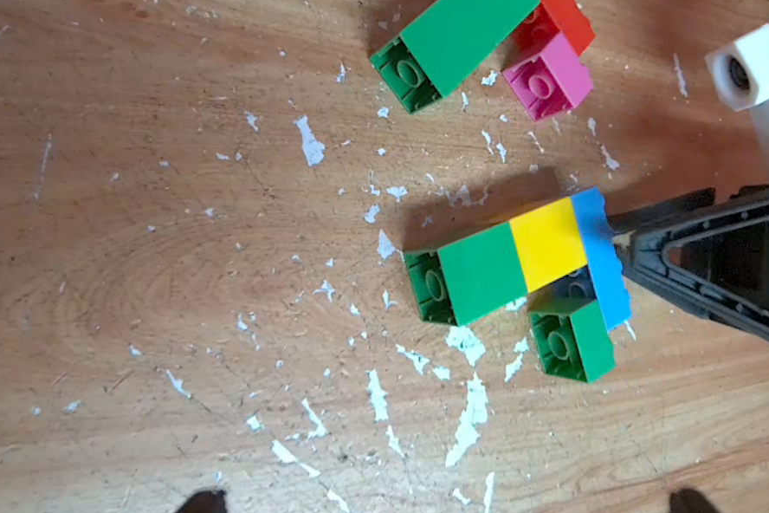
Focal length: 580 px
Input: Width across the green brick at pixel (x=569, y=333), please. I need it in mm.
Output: 35 mm
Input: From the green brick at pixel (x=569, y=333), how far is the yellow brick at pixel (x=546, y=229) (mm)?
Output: 50 mm
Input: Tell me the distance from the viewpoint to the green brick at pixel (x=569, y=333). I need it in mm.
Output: 274 mm
